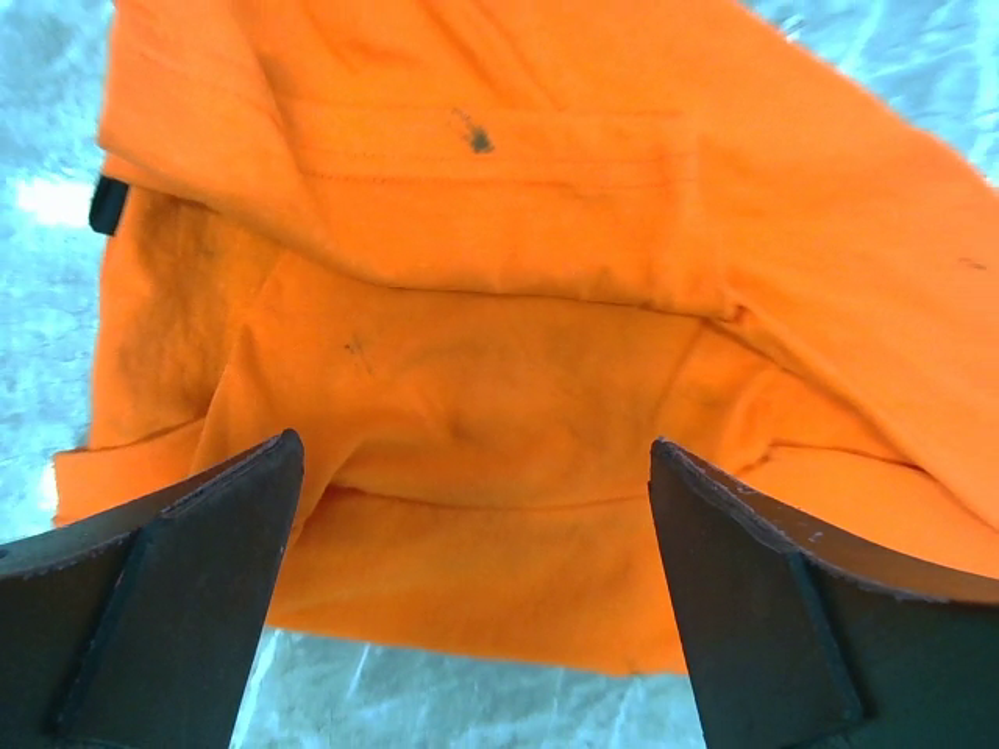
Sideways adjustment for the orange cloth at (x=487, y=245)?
right 0.002 m
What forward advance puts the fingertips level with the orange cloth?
0.065 m
